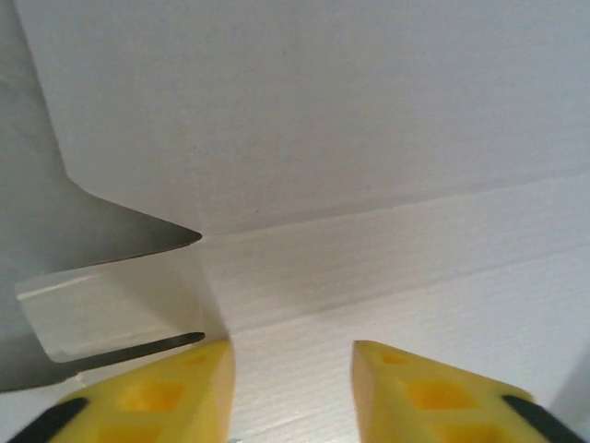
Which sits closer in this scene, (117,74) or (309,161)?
(117,74)

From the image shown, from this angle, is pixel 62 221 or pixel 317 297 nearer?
pixel 62 221

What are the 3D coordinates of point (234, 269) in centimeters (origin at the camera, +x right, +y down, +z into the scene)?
(-1.5, 1.2, 9.8)

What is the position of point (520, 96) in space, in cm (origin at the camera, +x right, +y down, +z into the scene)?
(7.2, -3.9, 11.1)

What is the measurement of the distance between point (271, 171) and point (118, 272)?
0.04 m

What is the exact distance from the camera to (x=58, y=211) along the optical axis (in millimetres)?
76

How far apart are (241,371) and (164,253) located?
50 mm

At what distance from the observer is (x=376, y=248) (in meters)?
0.11

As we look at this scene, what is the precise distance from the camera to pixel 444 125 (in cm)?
10.4

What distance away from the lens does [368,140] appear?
97mm

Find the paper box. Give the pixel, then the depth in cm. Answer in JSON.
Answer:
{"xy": [369, 120], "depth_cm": 9.5}

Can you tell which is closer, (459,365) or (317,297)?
(317,297)

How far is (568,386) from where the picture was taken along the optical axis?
22.4 cm

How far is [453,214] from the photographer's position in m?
0.12

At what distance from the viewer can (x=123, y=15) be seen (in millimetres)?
66

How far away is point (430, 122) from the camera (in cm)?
10.2

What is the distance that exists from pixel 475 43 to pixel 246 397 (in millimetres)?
127

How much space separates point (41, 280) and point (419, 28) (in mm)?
107
